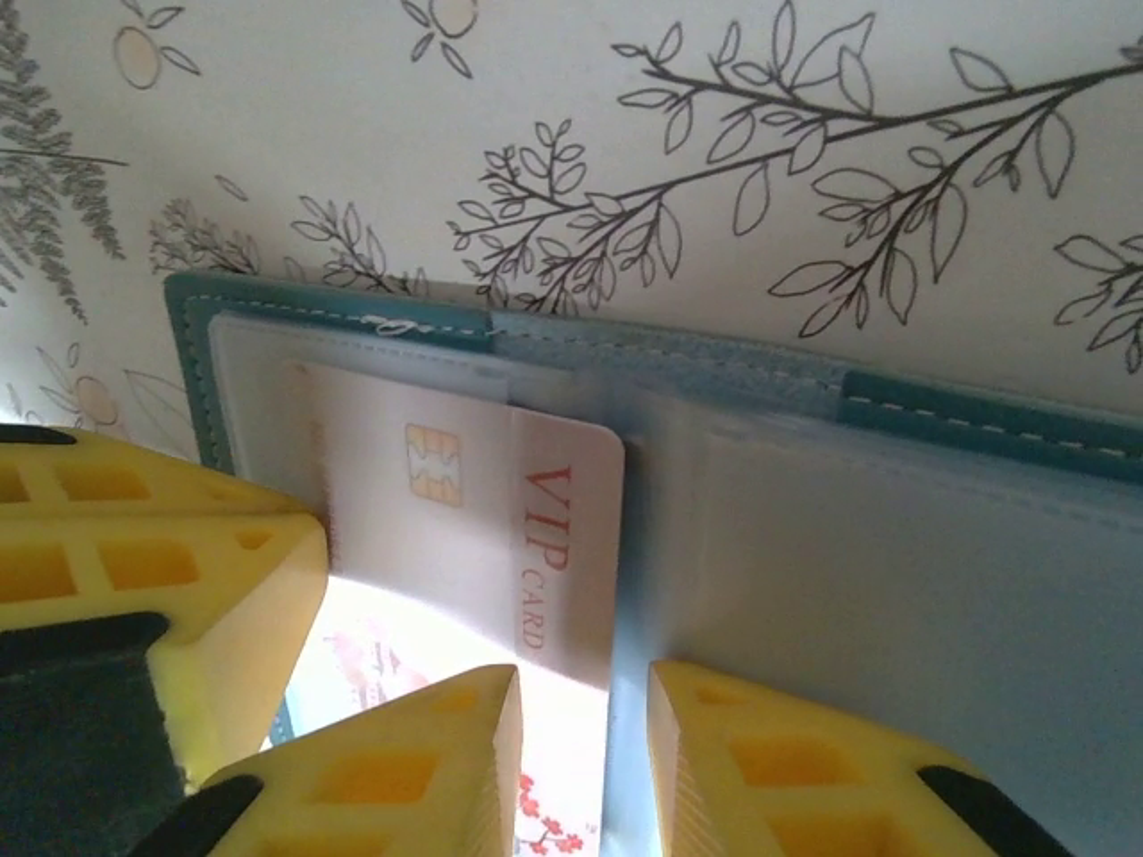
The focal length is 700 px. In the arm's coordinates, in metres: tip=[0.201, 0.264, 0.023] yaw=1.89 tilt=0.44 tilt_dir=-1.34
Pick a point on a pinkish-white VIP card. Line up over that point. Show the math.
Pinkish-white VIP card: pixel (474, 509)
Going straight down, the gripper lands at: (597, 673)
Error right in the image: about -0.018 m
Error up in the image: about 0.022 m
Image right, in the arm's axes = (cos(yaw), sin(yaw)) = (cos(1.89), sin(1.89)) = (-0.314, 0.949)
Image up, in the arm's axes = (-sin(yaw), cos(yaw)) = (-0.949, -0.314)
Move = error right * image right + error up * image up = -0.018 * (-0.314, 0.949) + 0.022 * (-0.949, -0.314) = (-0.015, -0.024) m
New position = tip + move = (0.201, 0.264) + (-0.015, -0.024) = (0.186, 0.240) m
Distance to move = sqrt((-0.015)^2 + (-0.024)^2) = 0.028 m
Already lined up (within 0.02 m)? 0.028 >= 0.02, so no
